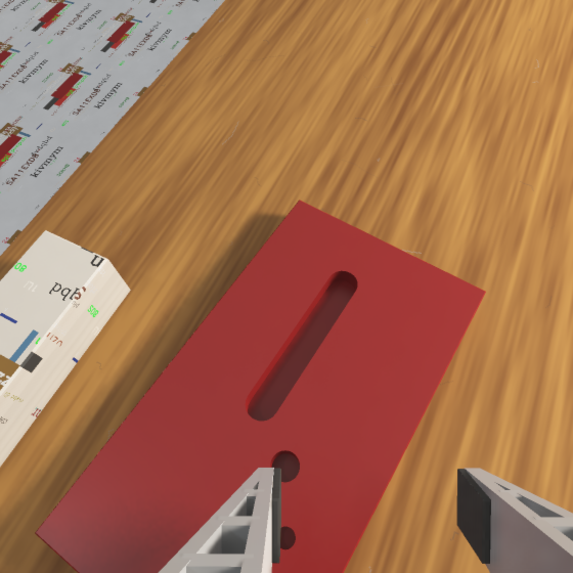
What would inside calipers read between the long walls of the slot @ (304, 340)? 12 mm
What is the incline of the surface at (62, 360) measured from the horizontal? 90°
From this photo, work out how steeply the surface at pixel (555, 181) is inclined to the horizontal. 0°
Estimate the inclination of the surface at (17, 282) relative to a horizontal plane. 0°
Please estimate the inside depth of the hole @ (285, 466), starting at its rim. 7 mm
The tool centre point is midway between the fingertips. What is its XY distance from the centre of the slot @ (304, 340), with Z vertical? 60 mm
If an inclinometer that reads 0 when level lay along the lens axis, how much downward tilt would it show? 62°
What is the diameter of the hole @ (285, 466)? 10 mm
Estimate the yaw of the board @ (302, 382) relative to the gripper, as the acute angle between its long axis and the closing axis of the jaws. 57°
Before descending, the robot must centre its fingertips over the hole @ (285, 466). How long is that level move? 25 mm
